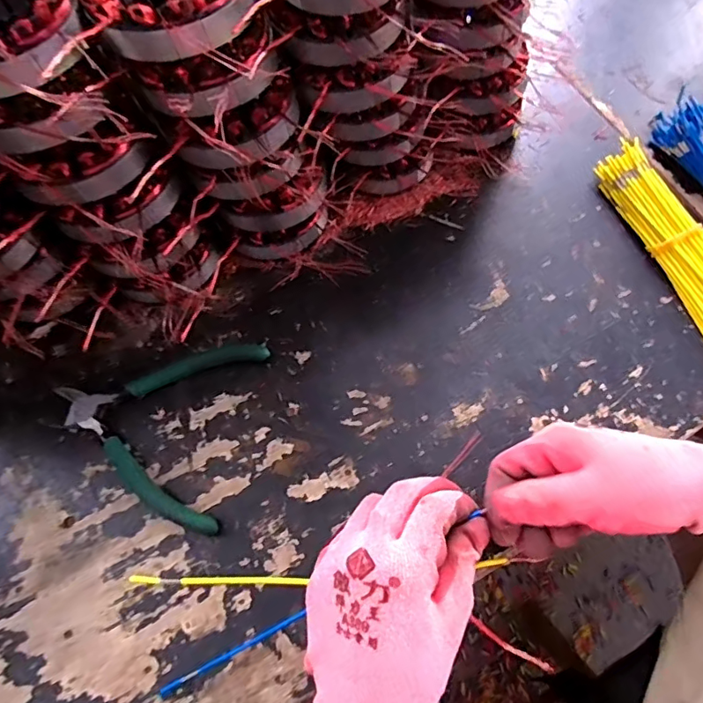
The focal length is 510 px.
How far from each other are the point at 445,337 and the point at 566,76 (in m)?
0.31

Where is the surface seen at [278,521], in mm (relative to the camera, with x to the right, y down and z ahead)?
(-45, 111, 340)

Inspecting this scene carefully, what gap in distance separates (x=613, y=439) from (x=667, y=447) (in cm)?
2.6

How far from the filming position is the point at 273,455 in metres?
0.36

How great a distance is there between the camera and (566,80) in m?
0.47

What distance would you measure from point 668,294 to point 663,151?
5.70 inches

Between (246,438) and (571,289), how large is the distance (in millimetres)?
273

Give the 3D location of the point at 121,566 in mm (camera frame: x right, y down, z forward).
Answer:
(-141, 135, 341)

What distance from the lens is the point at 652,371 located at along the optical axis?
35.1 cm

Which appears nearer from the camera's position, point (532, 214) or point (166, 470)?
point (166, 470)

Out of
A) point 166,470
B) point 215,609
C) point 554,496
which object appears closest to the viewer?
point 554,496

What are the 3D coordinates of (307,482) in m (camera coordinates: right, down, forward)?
(-0.028, 0.088, 0.348)

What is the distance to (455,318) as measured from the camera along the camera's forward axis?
38.7cm

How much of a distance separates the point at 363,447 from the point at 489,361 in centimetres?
11.3

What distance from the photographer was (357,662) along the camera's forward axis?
233 millimetres

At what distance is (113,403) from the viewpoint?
38.3cm

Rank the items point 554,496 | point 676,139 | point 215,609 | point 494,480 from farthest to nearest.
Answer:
point 676,139 → point 215,609 → point 494,480 → point 554,496

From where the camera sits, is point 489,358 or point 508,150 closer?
point 489,358

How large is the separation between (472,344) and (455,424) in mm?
65

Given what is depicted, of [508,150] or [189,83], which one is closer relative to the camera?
[189,83]

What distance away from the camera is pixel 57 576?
0.34 meters

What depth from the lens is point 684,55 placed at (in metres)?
0.48

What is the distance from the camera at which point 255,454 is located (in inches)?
14.26
